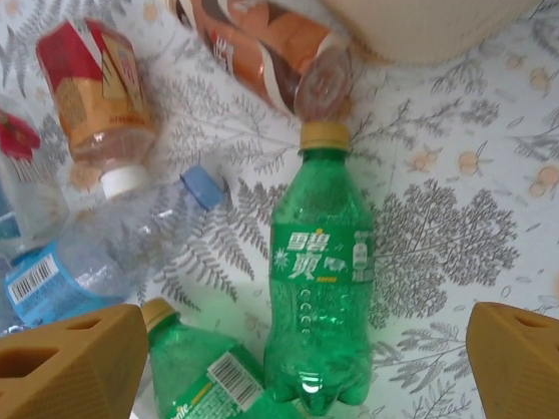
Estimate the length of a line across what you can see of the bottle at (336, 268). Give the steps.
True size ≈ 5.8 cm
Opposite edges: (269, 267), (373, 270)
Size in pixels = √((373 − 269)² + (270 − 267)²) = 104 px
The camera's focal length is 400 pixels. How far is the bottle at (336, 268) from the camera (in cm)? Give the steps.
Depth = focal length × true size ÷ size in pixels = 400 × 5.8 ÷ 104 = 22.3 cm
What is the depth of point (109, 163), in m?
0.271
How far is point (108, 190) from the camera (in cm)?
26.9
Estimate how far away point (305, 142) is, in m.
0.239
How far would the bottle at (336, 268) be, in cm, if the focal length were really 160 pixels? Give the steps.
Depth = focal length × true size ÷ size in pixels = 160 × 5.8 ÷ 104 = 8.9 cm
